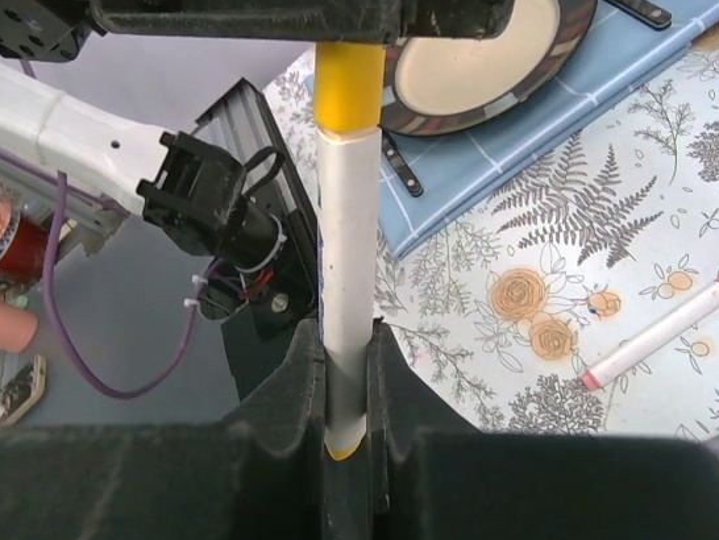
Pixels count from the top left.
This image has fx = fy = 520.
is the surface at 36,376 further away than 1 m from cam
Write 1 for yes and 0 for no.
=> 0
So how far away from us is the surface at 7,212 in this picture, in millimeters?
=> ~778 mm
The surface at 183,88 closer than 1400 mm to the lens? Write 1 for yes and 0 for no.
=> 1
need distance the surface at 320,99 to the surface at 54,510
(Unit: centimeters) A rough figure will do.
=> ~8 cm
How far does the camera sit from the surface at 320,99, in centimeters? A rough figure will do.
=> ~9 cm
